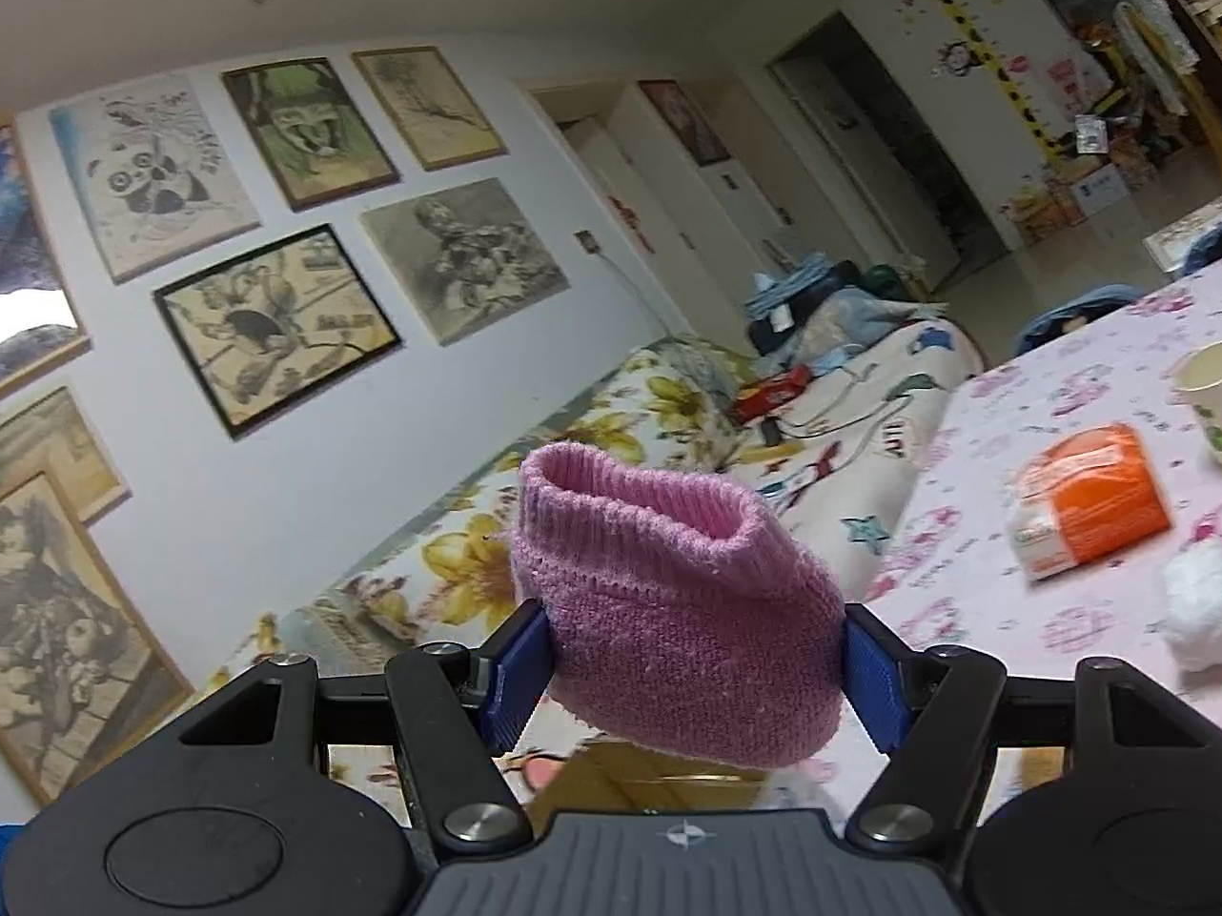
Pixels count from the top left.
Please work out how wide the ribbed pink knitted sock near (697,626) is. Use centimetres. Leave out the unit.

5.5

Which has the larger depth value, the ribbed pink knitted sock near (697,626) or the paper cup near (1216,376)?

paper cup

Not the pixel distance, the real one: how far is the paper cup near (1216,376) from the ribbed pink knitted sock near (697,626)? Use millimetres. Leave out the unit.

398

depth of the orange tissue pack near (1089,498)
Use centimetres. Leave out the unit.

36.1

